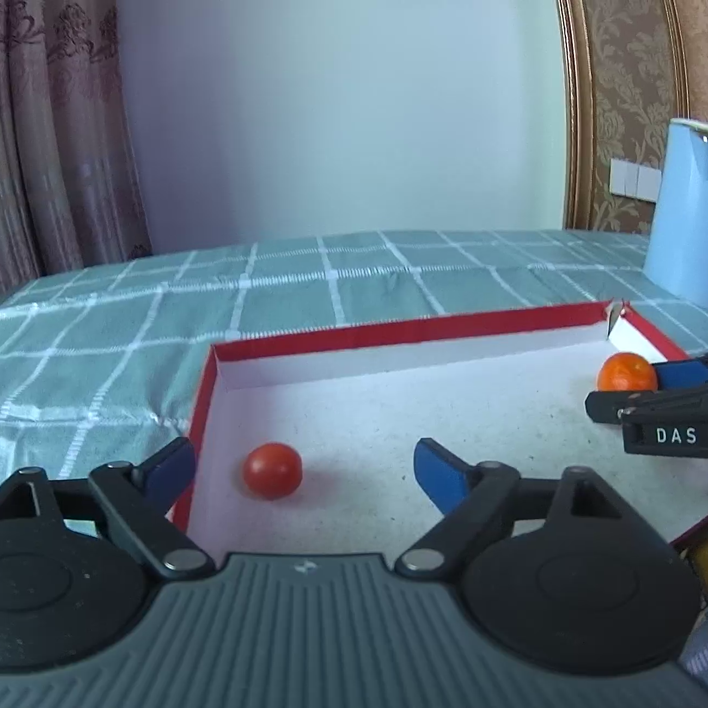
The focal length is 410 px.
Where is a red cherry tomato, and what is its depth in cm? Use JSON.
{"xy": [272, 468], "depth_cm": 18.2}
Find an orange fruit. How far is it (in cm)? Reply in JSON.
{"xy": [623, 372], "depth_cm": 19.5}
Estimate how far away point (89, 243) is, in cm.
102.8
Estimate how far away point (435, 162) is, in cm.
95.7
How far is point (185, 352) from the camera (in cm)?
31.5
